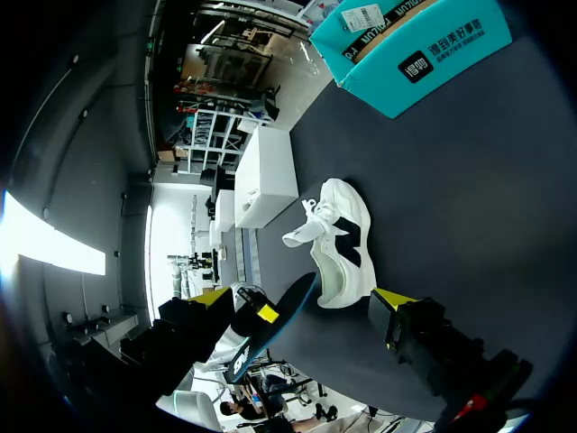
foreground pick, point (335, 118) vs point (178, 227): point (335, 118)
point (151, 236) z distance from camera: 3.67m
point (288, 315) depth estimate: 0.28m
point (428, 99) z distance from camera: 0.25m
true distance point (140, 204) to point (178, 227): 1.35m
